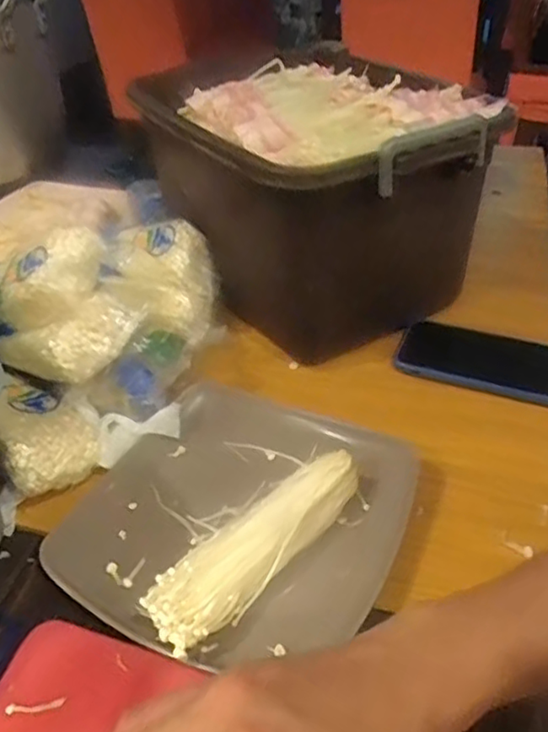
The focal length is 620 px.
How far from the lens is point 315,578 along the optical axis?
38.2 cm

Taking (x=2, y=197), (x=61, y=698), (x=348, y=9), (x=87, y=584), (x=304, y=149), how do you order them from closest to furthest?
1. (x=61, y=698)
2. (x=87, y=584)
3. (x=304, y=149)
4. (x=2, y=197)
5. (x=348, y=9)

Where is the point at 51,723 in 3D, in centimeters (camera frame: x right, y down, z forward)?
(-11.3, 18.1, 31.6)

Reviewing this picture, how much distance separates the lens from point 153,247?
57.7cm

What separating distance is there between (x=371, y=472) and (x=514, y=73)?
186.3 cm

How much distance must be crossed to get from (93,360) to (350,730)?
0.999ft

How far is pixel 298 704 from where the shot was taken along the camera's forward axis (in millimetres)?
238

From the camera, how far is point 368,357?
21.45 inches

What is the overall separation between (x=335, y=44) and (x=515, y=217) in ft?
5.212

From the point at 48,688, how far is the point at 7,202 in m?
0.638

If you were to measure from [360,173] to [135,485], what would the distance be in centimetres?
26.7

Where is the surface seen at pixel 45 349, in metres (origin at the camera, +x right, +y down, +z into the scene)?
(-0.164, -0.011, 0.451)

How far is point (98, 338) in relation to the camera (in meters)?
0.463

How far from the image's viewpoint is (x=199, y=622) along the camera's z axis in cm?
33.4

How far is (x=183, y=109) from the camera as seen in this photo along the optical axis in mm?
630

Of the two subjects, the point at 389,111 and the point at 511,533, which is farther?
the point at 389,111

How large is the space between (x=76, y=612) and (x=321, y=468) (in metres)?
0.170

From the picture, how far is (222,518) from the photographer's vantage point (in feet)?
1.356

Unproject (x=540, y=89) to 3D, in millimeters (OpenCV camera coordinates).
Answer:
(878, -907, 2038)

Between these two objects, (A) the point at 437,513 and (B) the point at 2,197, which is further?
(B) the point at 2,197

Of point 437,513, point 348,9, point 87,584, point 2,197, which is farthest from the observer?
point 348,9

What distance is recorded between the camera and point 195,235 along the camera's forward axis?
567mm

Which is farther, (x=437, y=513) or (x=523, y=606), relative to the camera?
(x=437, y=513)
